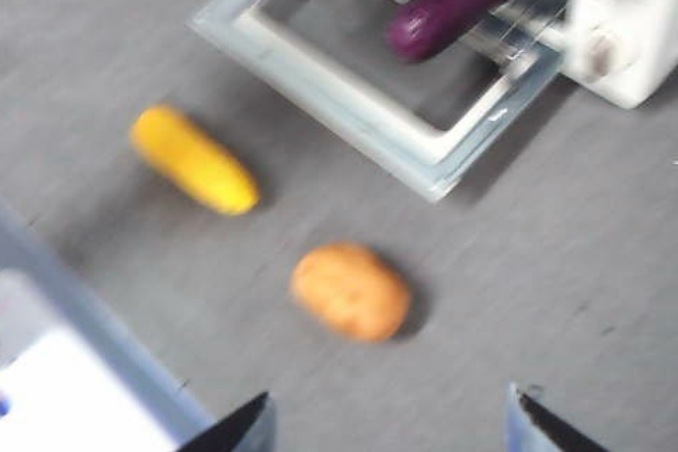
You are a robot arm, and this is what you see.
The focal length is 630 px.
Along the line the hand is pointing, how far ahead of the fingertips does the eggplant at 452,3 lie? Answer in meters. 0.364 meters
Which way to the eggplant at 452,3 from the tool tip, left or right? right
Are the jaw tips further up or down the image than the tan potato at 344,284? down
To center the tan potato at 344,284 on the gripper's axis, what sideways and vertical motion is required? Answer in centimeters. left 3.7 centimeters and down 9.0 centimeters
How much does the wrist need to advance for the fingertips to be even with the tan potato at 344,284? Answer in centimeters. 30.7 centimeters
